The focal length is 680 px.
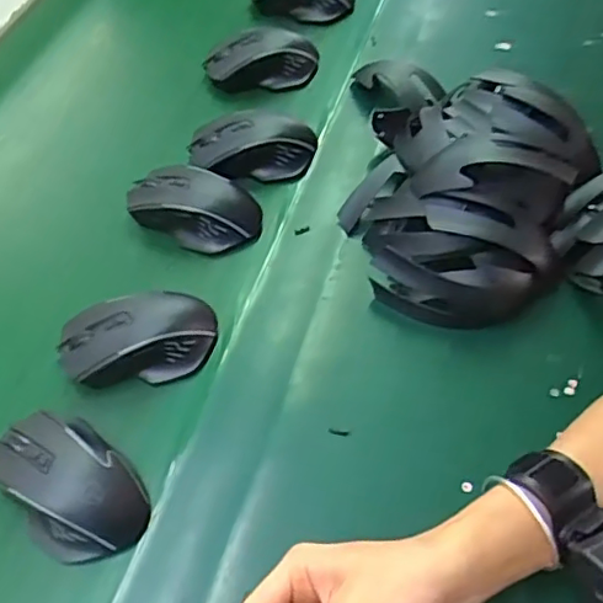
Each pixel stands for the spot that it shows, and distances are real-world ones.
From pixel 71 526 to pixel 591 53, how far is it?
709 millimetres

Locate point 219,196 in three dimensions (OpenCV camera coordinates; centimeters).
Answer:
(-6.9, -8.8, 57.6)

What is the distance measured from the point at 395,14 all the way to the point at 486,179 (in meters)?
0.338

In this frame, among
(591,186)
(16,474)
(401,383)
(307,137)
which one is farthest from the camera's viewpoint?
(307,137)

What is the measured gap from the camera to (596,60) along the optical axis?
2.576 feet

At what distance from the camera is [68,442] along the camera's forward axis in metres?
0.446

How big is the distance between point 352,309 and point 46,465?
0.824 ft

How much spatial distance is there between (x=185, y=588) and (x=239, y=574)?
0.035 m

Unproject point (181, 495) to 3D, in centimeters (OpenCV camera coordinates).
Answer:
(-7.9, 12.7, 44.5)

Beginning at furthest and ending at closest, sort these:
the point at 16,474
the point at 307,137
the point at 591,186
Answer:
the point at 307,137, the point at 591,186, the point at 16,474

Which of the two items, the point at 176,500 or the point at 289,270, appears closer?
the point at 176,500

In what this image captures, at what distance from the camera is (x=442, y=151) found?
0.547 meters

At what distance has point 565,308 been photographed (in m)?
0.519

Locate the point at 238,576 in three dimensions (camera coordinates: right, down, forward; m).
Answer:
(-0.040, 0.173, 0.427)

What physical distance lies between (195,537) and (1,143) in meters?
0.463

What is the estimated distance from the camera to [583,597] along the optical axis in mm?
392

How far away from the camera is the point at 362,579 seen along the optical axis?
0.336 meters

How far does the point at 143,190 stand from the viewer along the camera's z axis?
591 mm

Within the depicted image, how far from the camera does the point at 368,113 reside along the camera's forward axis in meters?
0.652

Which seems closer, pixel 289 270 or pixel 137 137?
pixel 289 270

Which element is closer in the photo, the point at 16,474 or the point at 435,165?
the point at 16,474

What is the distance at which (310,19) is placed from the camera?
78.3 centimetres

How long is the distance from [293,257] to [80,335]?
182mm
